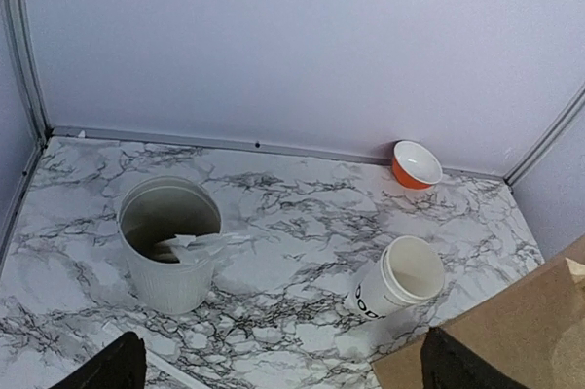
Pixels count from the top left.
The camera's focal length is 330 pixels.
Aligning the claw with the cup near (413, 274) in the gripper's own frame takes 0.181 metres to the right and 0.201 metres down.
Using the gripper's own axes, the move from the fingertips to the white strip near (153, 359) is 0.154 metres to the left, 0.250 metres down and 0.156 metres forward.
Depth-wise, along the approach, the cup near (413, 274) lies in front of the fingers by 0.260 metres.
